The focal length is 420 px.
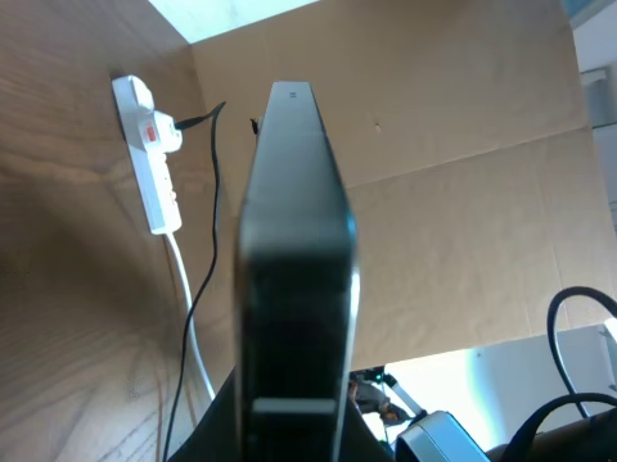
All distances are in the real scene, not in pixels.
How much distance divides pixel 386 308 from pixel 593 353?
303.8 centimetres

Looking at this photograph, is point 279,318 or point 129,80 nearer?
point 279,318

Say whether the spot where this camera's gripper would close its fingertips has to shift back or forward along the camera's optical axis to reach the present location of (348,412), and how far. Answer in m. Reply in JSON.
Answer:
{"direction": "back", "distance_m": 0.028}

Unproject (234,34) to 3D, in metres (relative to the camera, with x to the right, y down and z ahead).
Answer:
(-0.171, -0.452, 0.946)

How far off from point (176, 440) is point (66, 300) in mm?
233

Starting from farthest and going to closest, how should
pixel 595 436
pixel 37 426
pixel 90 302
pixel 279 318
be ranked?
pixel 90 302, pixel 37 426, pixel 595 436, pixel 279 318

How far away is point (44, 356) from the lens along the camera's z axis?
302mm

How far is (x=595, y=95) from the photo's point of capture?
3528 millimetres

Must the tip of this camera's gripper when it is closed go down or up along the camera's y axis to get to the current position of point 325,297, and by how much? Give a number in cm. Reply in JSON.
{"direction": "up", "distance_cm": 2.6}

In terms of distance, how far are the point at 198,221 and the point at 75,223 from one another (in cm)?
34.6

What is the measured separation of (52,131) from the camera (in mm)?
374

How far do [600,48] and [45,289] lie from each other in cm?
388.9

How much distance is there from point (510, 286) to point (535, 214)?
0.531ft

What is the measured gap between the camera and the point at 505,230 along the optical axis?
3.021 ft

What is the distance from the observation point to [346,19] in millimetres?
928

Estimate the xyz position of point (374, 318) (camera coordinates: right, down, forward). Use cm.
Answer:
(14.8, 20.0, 95.7)

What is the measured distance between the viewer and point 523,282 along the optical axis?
0.920 meters

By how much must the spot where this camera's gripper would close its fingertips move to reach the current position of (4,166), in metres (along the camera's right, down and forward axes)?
(-0.227, -0.084, 0.210)

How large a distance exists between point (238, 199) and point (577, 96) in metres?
0.755

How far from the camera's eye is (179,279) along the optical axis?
58.4 centimetres

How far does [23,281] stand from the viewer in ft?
0.978

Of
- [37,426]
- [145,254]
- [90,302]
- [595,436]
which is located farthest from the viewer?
[145,254]

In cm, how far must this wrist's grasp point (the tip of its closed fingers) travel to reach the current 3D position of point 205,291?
60.7

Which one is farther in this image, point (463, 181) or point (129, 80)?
point (463, 181)

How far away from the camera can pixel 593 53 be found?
3.233 meters

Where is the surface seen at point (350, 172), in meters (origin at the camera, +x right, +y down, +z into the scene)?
(0.091, -0.130, 0.941)

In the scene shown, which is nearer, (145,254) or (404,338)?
(145,254)
